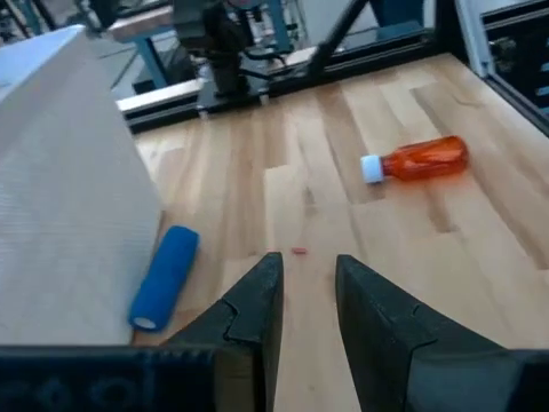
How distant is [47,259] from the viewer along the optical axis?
253 mm

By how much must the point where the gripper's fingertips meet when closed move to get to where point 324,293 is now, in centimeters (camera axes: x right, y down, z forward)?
(3.2, 5.8, 21.9)

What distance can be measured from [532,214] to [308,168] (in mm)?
245

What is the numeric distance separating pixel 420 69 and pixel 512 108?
182 mm

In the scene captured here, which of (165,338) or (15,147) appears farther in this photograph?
(165,338)

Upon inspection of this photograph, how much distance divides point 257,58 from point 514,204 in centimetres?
50.5

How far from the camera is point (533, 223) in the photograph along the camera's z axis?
0.32 m

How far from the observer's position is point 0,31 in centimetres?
467.7

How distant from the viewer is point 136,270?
0.38 metres

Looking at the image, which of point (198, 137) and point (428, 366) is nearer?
point (428, 366)

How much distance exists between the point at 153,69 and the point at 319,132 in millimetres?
1493

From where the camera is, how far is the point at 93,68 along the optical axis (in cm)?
36.3

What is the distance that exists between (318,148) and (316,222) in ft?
0.46

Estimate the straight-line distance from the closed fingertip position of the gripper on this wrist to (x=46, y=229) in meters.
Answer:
0.22

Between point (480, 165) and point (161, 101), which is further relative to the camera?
point (161, 101)

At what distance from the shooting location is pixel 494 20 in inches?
24.01

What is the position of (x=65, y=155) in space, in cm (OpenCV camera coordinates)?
(-16.4, -4.0, 29.3)

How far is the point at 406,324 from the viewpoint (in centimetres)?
6.6

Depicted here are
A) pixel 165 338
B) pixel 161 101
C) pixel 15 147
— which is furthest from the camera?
pixel 161 101

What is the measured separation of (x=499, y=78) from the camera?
1.664ft

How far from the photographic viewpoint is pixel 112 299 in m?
0.33

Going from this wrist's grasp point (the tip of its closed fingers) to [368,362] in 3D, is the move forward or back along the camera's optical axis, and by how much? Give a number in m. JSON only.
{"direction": "back", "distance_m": 0.030}

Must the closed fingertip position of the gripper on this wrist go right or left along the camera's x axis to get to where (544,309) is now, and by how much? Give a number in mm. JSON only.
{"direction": "right", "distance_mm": 187}

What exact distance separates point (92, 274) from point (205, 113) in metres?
0.42

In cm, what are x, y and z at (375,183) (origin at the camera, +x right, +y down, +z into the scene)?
(11.5, -2.5, 41.8)

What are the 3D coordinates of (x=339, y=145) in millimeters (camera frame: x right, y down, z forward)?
(86, -80, 492)

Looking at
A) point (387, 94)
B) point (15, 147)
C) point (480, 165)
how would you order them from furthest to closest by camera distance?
point (387, 94) > point (480, 165) > point (15, 147)
